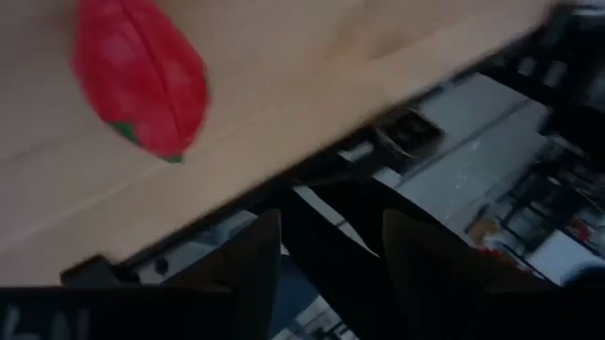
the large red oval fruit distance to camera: 11 centimetres
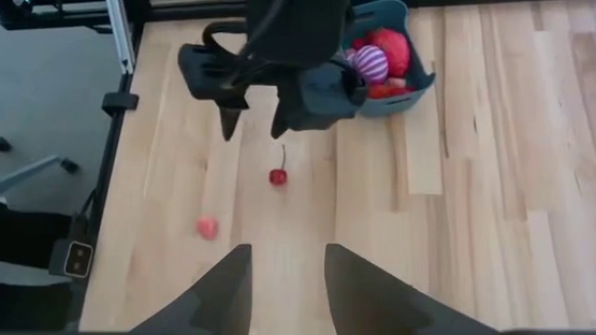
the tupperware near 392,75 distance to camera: 48 centimetres
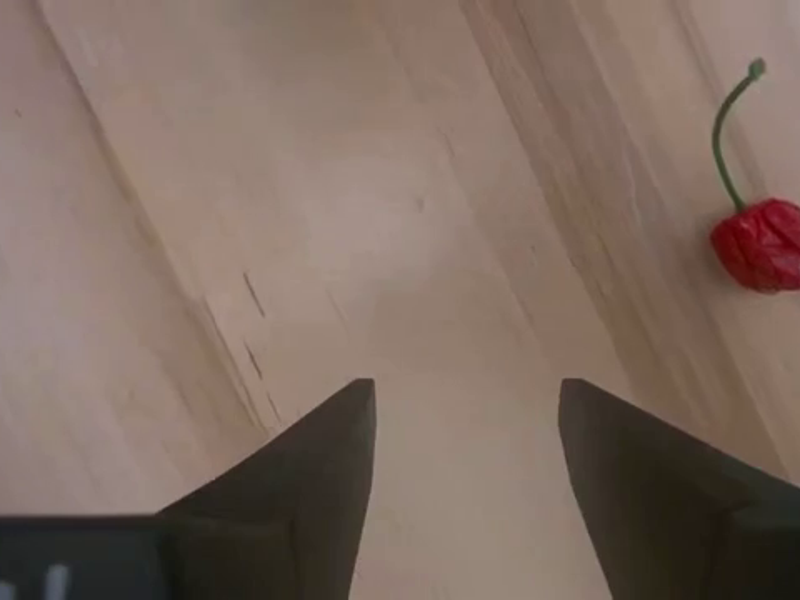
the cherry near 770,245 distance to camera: 13 centimetres
